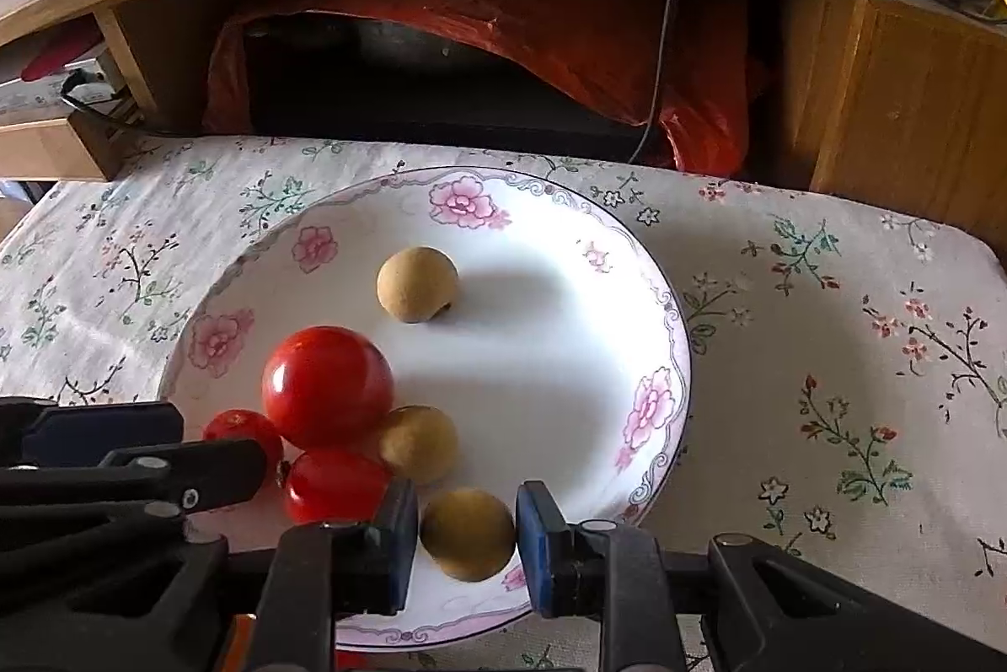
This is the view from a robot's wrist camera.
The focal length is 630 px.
- How much distance separates the camera from the small tan fruit @ (416, 282)?
- Close to 22.6 centimeters.
- For the small red tomato @ (332, 484) and the white floral plate, which is farther from the camera?
- The white floral plate, by depth.
- Give the depth of the floral cloth relative to the camera.
- Estimated at 18.2 centimeters.
- Can you estimate how wide the small tan fruit @ (416, 282) actually is?
- Around 3.0 centimeters, I'd say.
